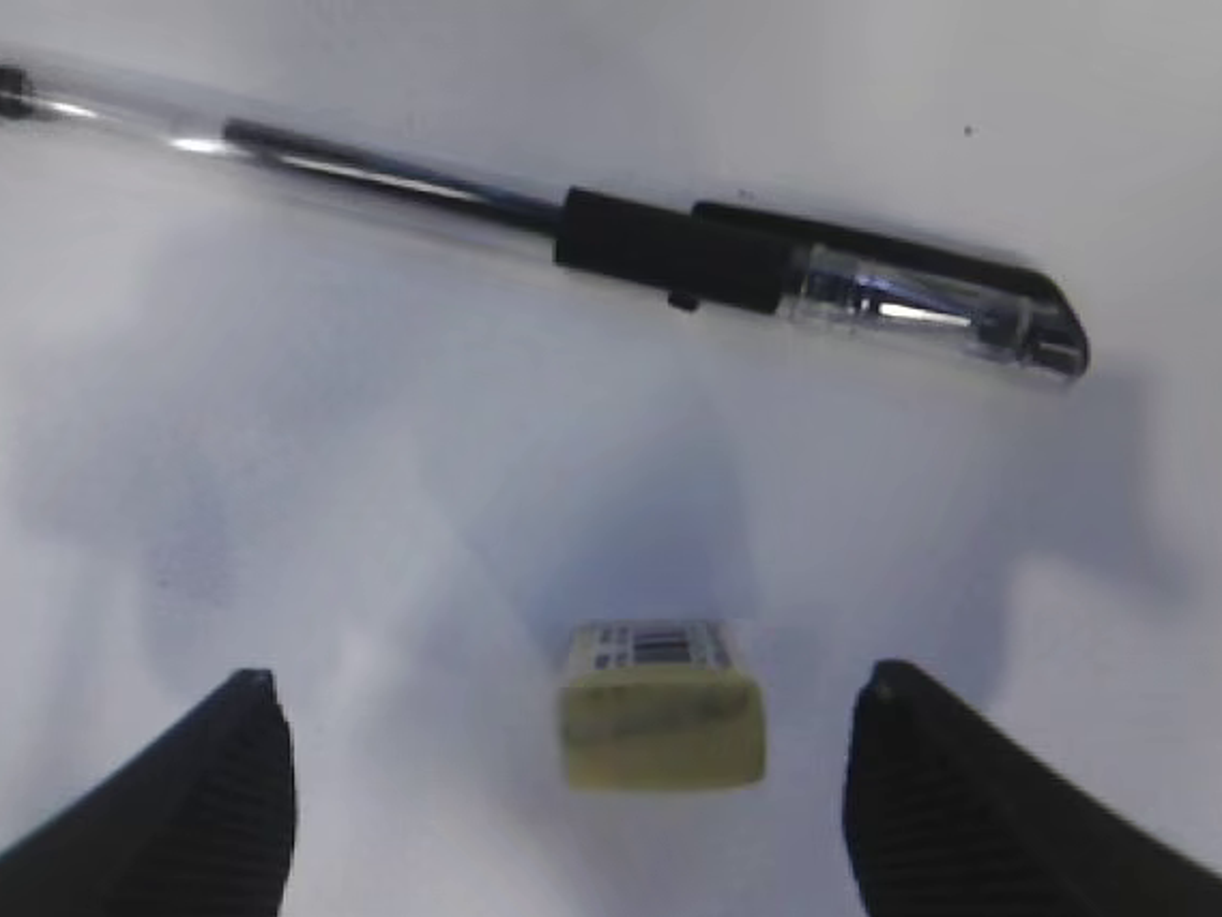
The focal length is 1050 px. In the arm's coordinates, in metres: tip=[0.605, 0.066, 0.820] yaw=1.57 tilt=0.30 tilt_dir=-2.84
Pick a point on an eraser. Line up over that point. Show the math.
Eraser: pixel (666, 705)
Where the gripper would land: (563, 697)
Offset right in the picture: about 0.012 m
Offset up in the picture: about 0.002 m
Picture right, in the arm's axes = (cos(yaw), sin(yaw)) = (cos(1.57), sin(1.57)) = (0.001, 1.000)
Picture up, in the arm's axes = (-sin(yaw), cos(yaw)) = (-1.000, 0.001)
Move = offset right * picture right + offset up * picture up = 0.012 * (0.001, 1.000) + 0.002 * (-1.000, 0.001) = (-0.002, 0.012) m
Target = tip + move = (0.605, 0.066) + (-0.002, 0.012) = (0.603, 0.078) m
Length of the move = sqrt((-0.002)^2 + 0.012^2) = 0.012 m
Already lined up (within 0.02 m)? 0.012 < 0.02, so yes
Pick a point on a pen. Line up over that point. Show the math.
Pen: pixel (529, 209)
Where the gripper would land: (563, 697)
Offset right in the picture: about -0.006 m
Offset up in the picture: about 0.058 m
Picture right, in the arm's axes = (cos(yaw), sin(yaw)) = (cos(1.57), sin(1.57)) = (0.001, 1.000)
Picture up, in the arm's axes = (-sin(yaw), cos(yaw)) = (-1.000, 0.001)
Move = offset right * picture right + offset up * picture up = -0.006 * (0.001, 1.000) + 0.058 * (-1.000, 0.001) = (-0.058, -0.006) m
Target = tip + move = (0.605, 0.066) + (-0.058, -0.006) = (0.547, 0.060) m
Length of the move = sqrt((-0.058)^2 + (-0.006)^2) = 0.058 m
Already lined up (within 0.02 m)? 0.058 >= 0.02, so no
